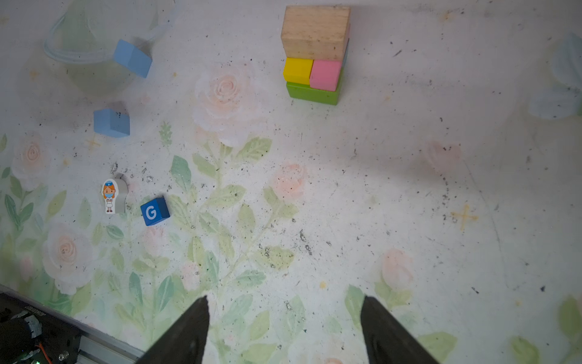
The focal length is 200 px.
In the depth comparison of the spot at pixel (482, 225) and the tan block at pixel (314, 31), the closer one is the tan block at pixel (314, 31).
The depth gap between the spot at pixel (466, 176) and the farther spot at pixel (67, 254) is 12 cm.
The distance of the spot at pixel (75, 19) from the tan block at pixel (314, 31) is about 44 cm.
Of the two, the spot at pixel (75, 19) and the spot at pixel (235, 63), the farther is the spot at pixel (75, 19).
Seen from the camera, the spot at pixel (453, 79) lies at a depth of 23 cm.
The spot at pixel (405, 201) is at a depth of 24 cm.
